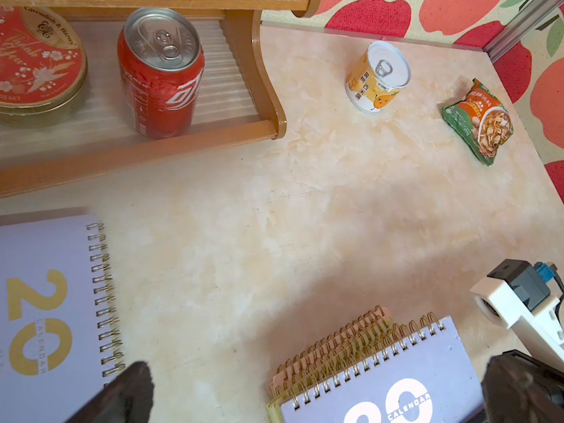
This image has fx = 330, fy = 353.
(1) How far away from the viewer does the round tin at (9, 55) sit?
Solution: 26.8 centimetres
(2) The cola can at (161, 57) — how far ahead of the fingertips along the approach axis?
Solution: 20.0 centimetres
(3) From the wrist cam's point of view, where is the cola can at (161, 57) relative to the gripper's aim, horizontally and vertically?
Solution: left by 11.4 centimetres and up by 6.0 centimetres
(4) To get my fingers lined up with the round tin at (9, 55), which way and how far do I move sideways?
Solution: left by 24.9 centimetres
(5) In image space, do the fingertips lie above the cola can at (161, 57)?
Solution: no
